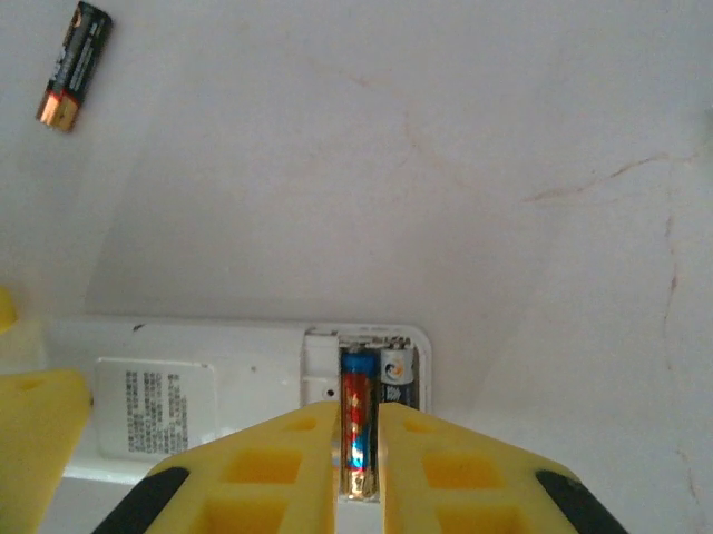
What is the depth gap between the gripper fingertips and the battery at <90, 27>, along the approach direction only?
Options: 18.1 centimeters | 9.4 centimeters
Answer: 9.4 centimeters
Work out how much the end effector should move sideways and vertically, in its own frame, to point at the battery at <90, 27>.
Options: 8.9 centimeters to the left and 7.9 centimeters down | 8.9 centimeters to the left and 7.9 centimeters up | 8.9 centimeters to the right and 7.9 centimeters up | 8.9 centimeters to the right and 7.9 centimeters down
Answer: 8.9 centimeters to the left and 7.9 centimeters up
